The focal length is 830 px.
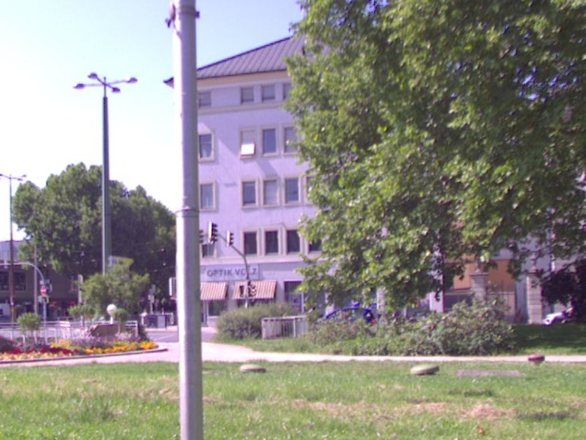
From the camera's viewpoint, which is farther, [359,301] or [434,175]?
[359,301]

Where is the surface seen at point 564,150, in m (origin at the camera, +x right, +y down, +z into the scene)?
(8.38, -2.03, 27.32)

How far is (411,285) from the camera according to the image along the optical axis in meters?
27.2

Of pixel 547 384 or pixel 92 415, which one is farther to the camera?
pixel 547 384

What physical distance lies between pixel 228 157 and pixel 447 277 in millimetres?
35530

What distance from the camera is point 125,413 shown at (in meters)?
8.12

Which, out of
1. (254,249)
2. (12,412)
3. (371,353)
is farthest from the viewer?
(254,249)

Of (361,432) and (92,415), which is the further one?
(92,415)

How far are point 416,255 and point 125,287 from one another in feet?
58.6

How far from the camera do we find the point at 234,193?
62626 mm

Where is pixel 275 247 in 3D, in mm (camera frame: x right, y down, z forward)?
(-1514, 2186, 67863)

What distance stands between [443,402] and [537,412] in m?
1.20

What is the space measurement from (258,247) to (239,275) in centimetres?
250

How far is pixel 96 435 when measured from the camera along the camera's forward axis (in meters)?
7.29

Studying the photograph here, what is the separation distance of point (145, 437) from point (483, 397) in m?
4.31

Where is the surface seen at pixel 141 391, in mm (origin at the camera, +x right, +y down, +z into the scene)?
(-1916, 2094, 10199)

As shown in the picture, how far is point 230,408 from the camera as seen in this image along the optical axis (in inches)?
335

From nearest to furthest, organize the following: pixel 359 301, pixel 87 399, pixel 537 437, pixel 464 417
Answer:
pixel 537 437 → pixel 464 417 → pixel 87 399 → pixel 359 301

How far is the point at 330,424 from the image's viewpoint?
7.55 m

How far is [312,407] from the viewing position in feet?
27.6

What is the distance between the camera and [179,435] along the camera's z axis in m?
7.27

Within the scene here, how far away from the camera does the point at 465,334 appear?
2366 cm

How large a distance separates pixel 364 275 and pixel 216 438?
814 inches
